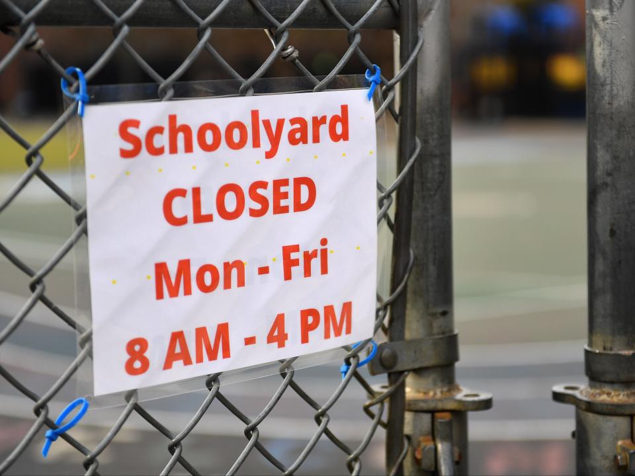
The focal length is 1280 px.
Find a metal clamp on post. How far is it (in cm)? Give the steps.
Pixel: (415, 354)
Opposite edges: (370, 362), (458, 346)
Span in the image = √((458 − 370)² + (362 − 346)²) = 89 px
Real span ≈ 7.9 cm
Distance = focal length × real span ÷ span in the image = 1280 × 7.9 ÷ 89 = 113.6 cm
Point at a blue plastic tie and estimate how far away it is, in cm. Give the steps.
Pixel: (67, 426)
Opposite edges: (42, 455), (85, 398)
Span in the image = √((85 − 42)² + (455 − 398)²) = 71 px
Real span ≈ 5.1 cm
Distance = focal length × real span ÷ span in the image = 1280 × 5.1 ÷ 71 = 91.9 cm
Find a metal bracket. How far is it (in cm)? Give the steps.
Pixel: (441, 399)
Opposite edges: (374, 395), (490, 402)
Span in the image = √((490 − 374)² + (402 − 395)²) = 116 px
Real span ≈ 10.4 cm
Distance = focal length × real span ÷ span in the image = 1280 × 10.4 ÷ 116 = 114.8 cm
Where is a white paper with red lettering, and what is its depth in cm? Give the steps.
Pixel: (228, 232)
Opposite edges: (93, 327), (374, 131)
Span in the image = √((374 − 93)² + (327 − 131)²) = 343 px
Real span ≈ 25.9 cm
Distance = focal length × real span ÷ span in the image = 1280 × 25.9 ÷ 343 = 96.7 cm
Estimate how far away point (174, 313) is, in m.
0.95
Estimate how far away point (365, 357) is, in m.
1.10
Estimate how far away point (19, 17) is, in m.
0.89
